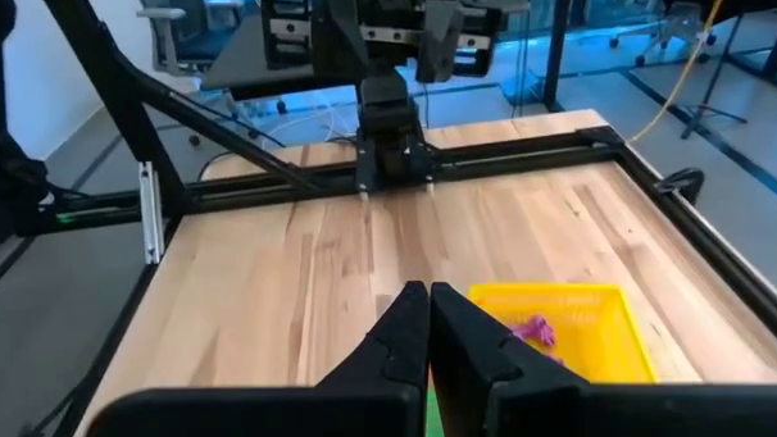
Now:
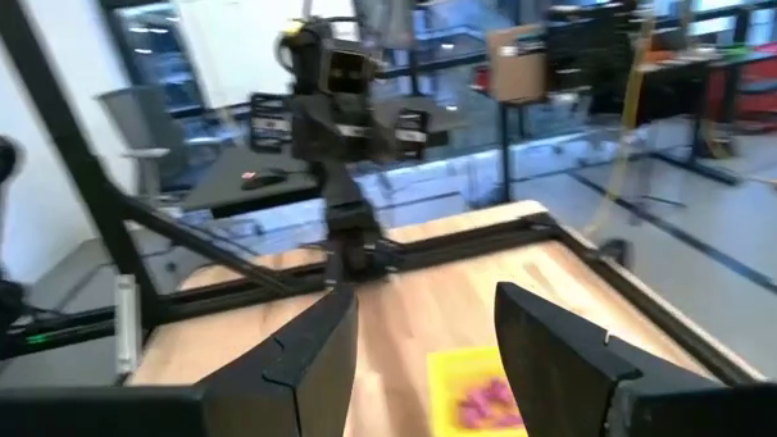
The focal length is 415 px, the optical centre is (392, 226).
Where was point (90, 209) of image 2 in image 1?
[99, 87]
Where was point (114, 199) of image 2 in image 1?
[125, 79]
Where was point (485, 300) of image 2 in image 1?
[532, 226]
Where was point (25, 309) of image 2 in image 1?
[45, 188]
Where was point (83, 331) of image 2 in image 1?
[108, 215]
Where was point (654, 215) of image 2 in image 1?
[709, 129]
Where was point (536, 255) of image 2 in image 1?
[591, 178]
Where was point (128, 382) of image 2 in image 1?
[154, 273]
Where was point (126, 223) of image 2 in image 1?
[143, 104]
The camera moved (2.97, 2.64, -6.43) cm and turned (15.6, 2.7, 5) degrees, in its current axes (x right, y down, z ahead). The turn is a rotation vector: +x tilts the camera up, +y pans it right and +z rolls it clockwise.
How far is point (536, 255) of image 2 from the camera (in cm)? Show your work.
Match in image 1: (591, 178)
Lens distortion: small
With the camera's turn undone = (591, 178) rotated by (-15.6, -2.7, -5) degrees = (568, 275)
Disparity in x = 568 − 536 = 32 px
Pixels from centre = 568 − 392 = 176 px
Depth = (focal length × move right − pixels from centre × move ahead) ÷ disparity = (415 × 2.97 − 176 × (-6.43)) ÷ 32 = (1232.55 − (-1131.68)) ÷ 32 = 2364.23 ÷ 32 = 73.9 cm
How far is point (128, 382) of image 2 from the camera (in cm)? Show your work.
Match in image 1: (154, 273)
Lens distortion: small
With the camera's turn undone = (154, 273) rotated by (-15.6, -2.7, -5) degrees = (117, 422)
Disparity in y = 422 − 382 = 40 px
Pixels from centre = 422 − 226 = 196 px
Depth = (focal length × move down − pixels from centre × move ahead) ÷ disparity = (415 × 2.64 − 196 × (-6.43)) ÷ 40 = (1095.6 − (-1260.28)) ÷ 40 = 2355.88 ÷ 40 = 58.9 cm
